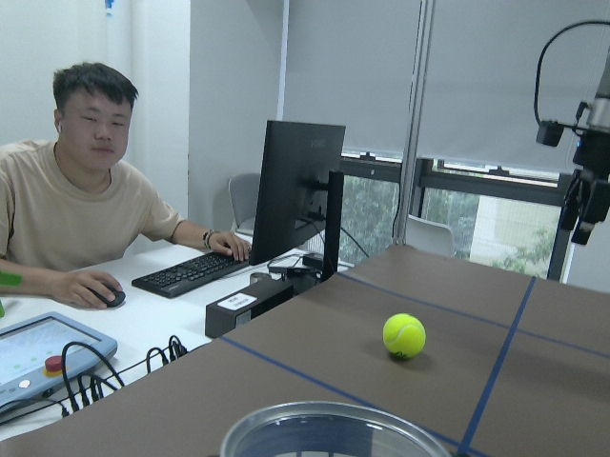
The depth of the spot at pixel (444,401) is 610 mm.
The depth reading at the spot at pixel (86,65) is 1061 mm.
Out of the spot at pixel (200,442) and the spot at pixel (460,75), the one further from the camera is the spot at pixel (460,75).
